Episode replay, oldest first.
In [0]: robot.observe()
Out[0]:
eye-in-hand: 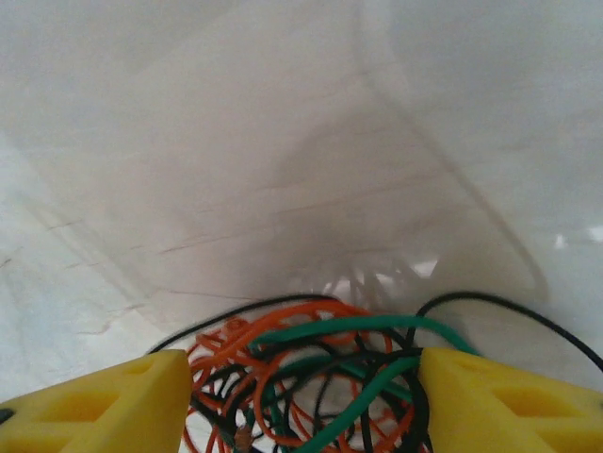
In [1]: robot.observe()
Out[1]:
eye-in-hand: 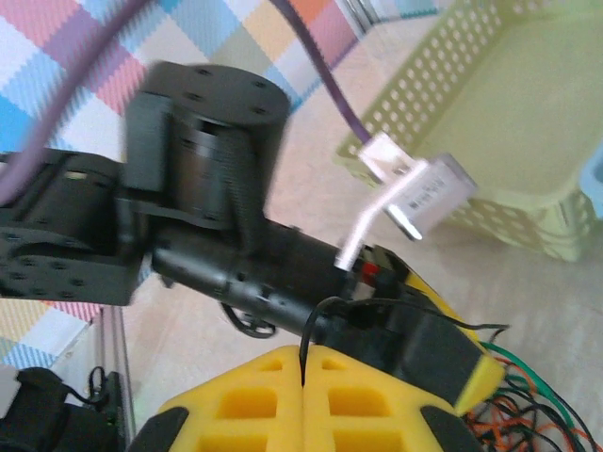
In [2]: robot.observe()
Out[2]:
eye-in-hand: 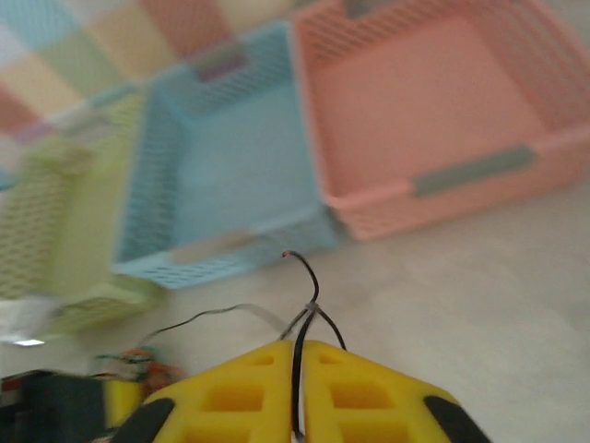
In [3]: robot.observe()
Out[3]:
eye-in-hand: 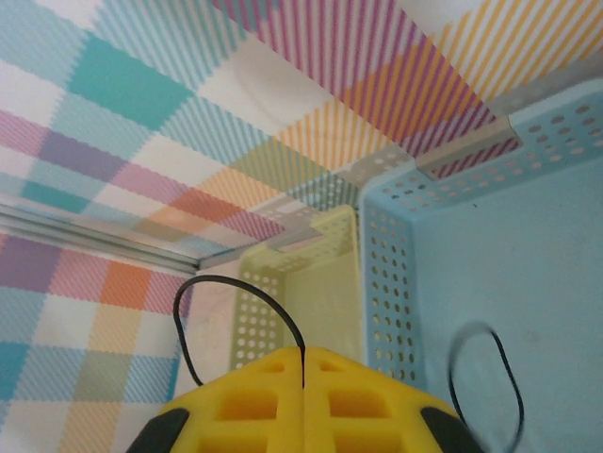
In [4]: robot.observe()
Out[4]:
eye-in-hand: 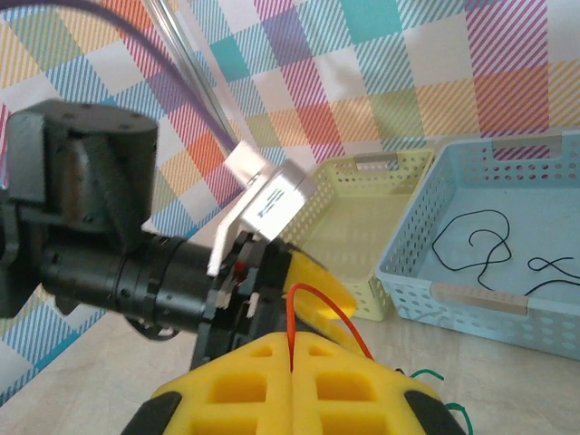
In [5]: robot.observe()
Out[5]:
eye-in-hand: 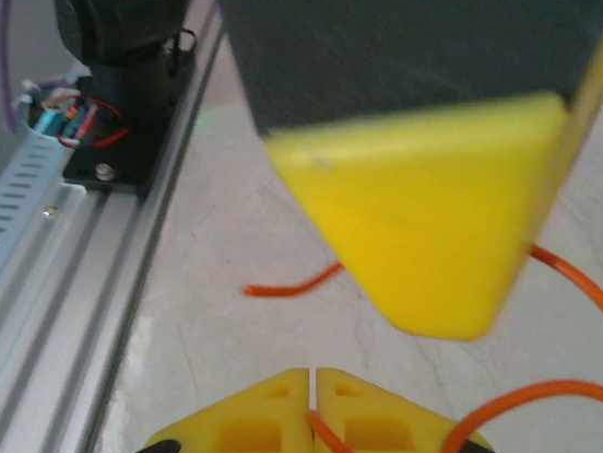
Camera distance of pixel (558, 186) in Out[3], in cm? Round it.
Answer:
about 31cm
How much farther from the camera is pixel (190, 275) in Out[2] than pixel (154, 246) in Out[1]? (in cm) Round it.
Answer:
17cm
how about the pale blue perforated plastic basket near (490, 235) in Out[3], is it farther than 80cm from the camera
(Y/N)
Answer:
N
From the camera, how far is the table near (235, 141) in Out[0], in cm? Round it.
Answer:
about 10cm
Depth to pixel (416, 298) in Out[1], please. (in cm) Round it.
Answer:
about 18cm
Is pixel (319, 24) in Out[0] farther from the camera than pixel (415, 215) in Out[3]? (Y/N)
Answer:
N
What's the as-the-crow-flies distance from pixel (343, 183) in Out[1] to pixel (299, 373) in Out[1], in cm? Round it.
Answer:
about 40cm
